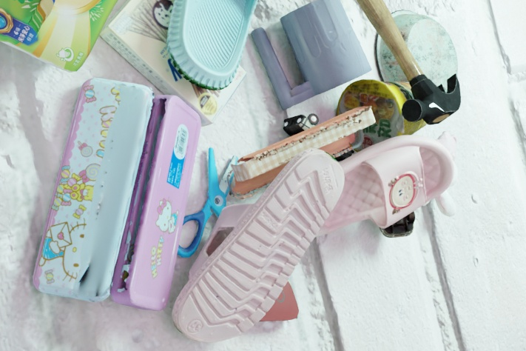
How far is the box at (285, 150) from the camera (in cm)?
76.8
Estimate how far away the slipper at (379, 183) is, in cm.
81.8
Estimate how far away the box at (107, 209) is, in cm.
65.9
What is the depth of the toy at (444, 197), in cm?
96.9
